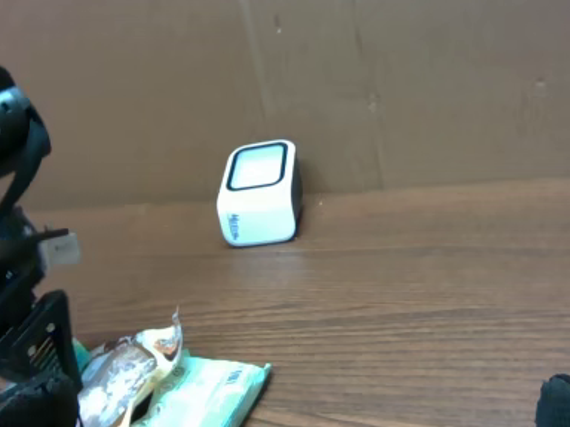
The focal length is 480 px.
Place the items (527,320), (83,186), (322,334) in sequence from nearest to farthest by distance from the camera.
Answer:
(527,320), (322,334), (83,186)

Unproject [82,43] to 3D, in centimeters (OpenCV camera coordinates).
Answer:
(-29.5, -24.8, 71.9)

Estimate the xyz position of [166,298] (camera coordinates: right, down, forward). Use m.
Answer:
(-0.122, 0.089, 0.507)

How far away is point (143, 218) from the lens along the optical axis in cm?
73.8

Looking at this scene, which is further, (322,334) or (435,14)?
(435,14)

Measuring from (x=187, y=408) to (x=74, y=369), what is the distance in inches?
3.60

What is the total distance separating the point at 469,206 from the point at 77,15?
595 millimetres

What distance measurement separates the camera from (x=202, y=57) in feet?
2.142

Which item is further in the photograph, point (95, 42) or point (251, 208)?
point (95, 42)

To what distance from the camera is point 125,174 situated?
80.8 centimetres

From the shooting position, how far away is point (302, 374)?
0.358 m

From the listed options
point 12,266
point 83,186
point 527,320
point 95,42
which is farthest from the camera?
point 83,186

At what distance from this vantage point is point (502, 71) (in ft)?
1.711

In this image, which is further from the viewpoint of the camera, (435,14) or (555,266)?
(435,14)

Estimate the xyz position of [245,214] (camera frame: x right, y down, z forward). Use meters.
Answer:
(-0.044, 0.001, 0.550)

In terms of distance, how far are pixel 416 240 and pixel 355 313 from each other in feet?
0.423

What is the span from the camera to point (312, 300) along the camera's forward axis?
0.441 m

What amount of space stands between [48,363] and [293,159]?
0.352 meters

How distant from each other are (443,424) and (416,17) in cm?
42.7

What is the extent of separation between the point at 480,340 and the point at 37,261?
31.8cm

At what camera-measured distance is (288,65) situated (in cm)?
61.3

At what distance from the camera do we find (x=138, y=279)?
0.561 meters

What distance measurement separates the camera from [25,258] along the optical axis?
33.1 centimetres
